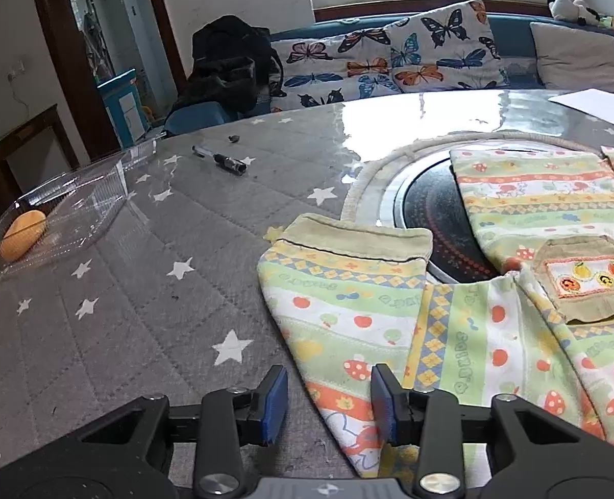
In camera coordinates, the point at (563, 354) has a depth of 150 mm.
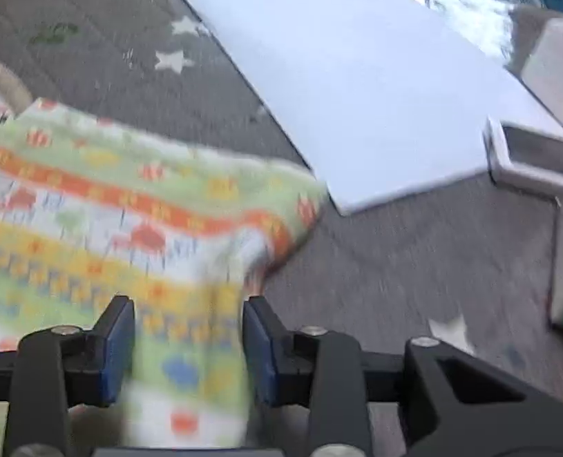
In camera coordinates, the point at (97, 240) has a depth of 198 mm.
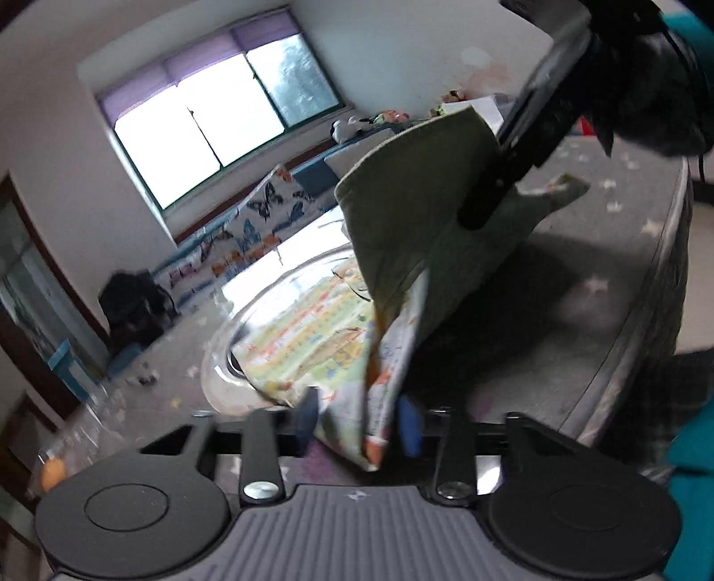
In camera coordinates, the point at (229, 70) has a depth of 2330 mm.
